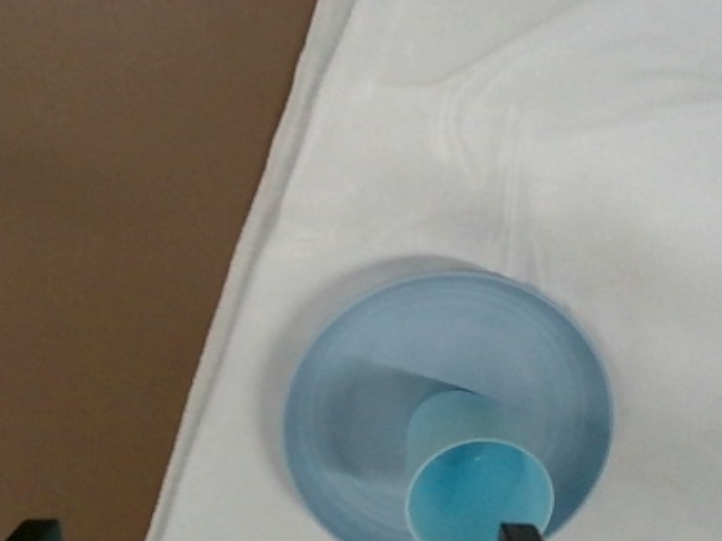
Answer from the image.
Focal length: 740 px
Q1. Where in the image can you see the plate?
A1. column 357, row 414

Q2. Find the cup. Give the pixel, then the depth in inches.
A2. column 479, row 503, 17.2 inches

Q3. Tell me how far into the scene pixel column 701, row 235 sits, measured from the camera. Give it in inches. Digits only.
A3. 17.5

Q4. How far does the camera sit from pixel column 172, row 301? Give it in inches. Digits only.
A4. 17.5

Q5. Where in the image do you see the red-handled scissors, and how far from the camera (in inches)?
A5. not in the image

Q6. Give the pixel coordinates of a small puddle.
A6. small puddle not visible

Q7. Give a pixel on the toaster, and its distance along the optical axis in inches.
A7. no toaster in this image

